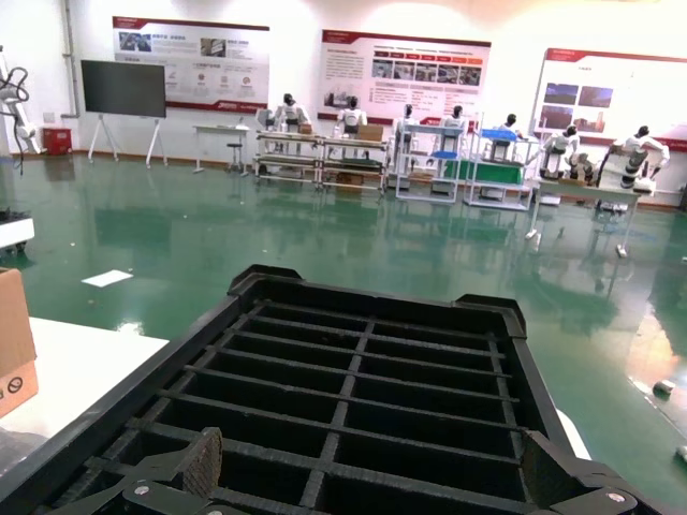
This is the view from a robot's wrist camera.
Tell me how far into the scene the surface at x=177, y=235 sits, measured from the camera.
Its depth is about 382.0 cm.
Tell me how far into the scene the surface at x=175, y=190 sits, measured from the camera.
Its depth is about 582.8 cm.
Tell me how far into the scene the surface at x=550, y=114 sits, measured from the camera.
Its depth is about 629.5 cm.
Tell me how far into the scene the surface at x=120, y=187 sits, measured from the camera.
Its depth is about 567.0 cm.
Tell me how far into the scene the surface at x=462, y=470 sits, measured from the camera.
Its depth is about 30.6 cm.
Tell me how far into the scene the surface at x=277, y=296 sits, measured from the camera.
Its depth is about 53.5 cm.
